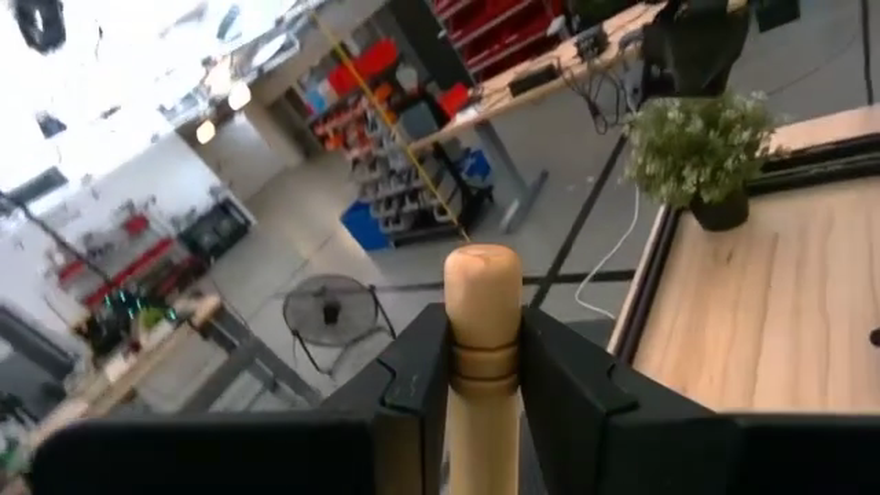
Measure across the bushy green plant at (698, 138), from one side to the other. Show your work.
Physical span ≈ 12.8 cm
Opposite edges: (695, 100), (705, 202)
Span in the image = √((705 − 695)² + (202 − 100)²) = 102 px
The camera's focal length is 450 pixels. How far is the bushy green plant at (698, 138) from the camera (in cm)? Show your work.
Distance = focal length × physical span / span in the image = 450 × 12.8 / 102 = 56.5 cm
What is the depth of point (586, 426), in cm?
6.4
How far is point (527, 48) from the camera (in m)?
4.751
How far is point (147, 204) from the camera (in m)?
4.792
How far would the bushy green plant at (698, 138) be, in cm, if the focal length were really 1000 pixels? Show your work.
Distance = focal length × physical span / span in the image = 1000 × 12.8 / 102 = 125.5 cm
